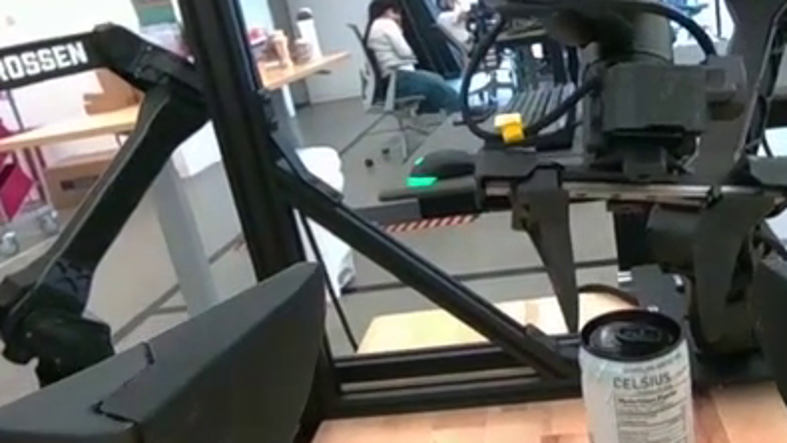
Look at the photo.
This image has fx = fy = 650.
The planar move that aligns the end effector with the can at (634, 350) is 0.064 metres to the right and 0.143 metres down.
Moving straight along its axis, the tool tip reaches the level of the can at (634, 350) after 0.182 metres.
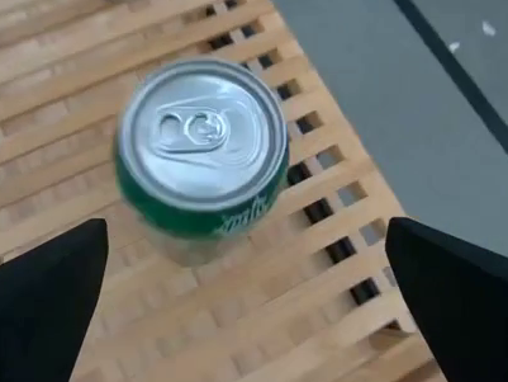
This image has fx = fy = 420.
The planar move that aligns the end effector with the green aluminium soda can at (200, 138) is 0.015 metres to the left and 0.015 metres up.
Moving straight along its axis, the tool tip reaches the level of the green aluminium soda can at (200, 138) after 0.035 metres.
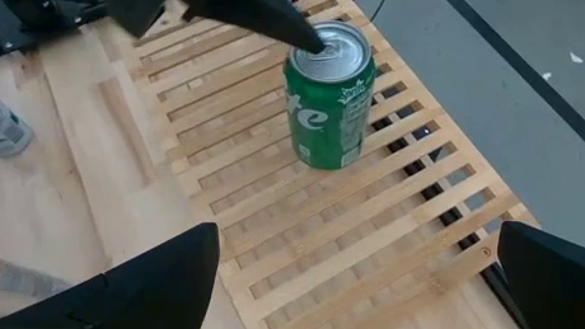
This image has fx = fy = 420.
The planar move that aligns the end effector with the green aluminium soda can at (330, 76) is 0.008 metres to the left and 0.016 metres up.
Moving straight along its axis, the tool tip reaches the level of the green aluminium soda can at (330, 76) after 0.176 metres.
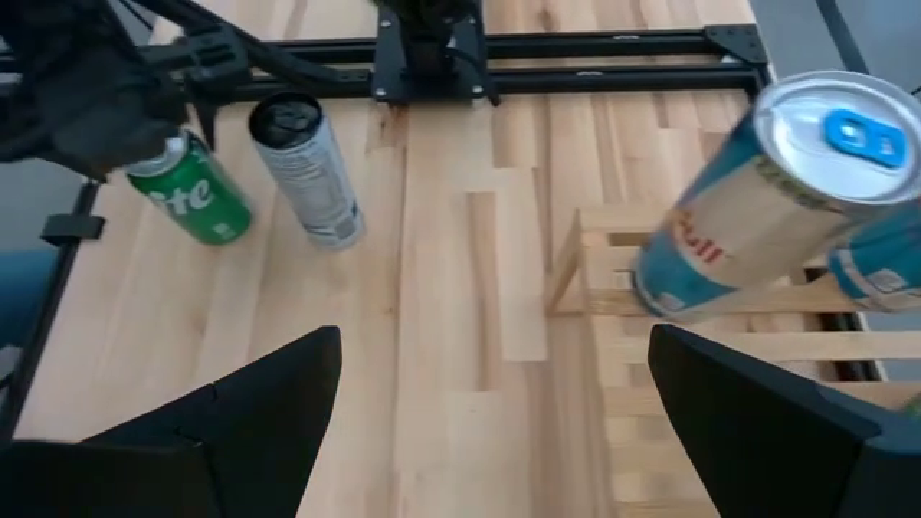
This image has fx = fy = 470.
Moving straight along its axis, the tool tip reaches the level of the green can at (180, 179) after 0.278 metres.
